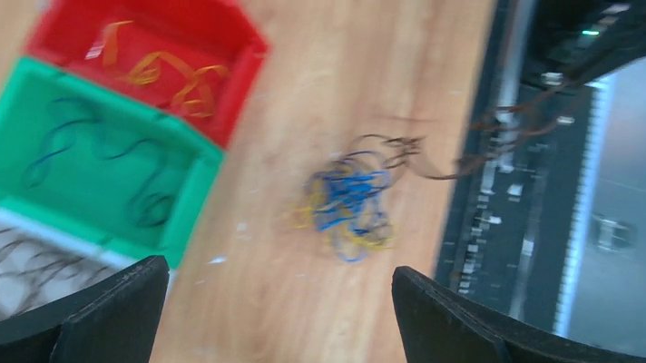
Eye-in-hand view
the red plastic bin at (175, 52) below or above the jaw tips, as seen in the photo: above
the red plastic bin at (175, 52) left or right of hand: left
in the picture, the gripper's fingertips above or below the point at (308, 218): below
